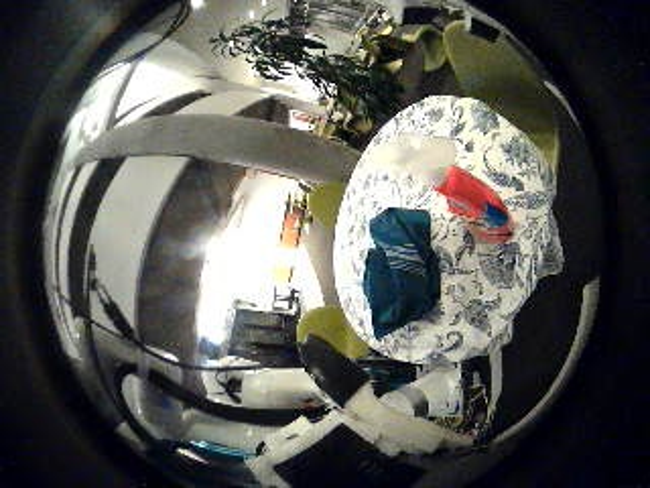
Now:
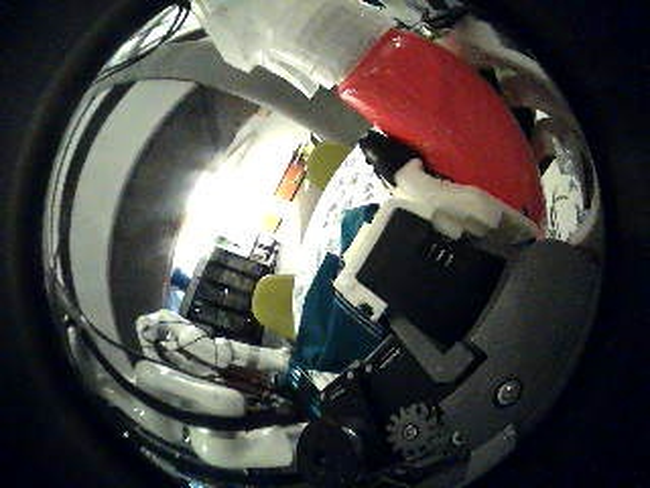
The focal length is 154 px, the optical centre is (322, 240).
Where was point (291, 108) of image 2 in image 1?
[276, 166]
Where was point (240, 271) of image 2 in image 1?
[267, 326]
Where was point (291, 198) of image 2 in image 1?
[296, 244]
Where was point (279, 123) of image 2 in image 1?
[265, 181]
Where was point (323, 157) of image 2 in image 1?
[321, 197]
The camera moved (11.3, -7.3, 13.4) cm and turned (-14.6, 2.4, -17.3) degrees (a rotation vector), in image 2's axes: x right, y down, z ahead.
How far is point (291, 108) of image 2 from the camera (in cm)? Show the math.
Match in image 1: (276, 166)
Lens distortion: too large to triangulate
Estimated depth ≈ 126.5 cm
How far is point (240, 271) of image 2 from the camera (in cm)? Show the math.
Match in image 1: (267, 326)
Lens distortion: too large to triangulate
Estimated depth ≈ 386.8 cm
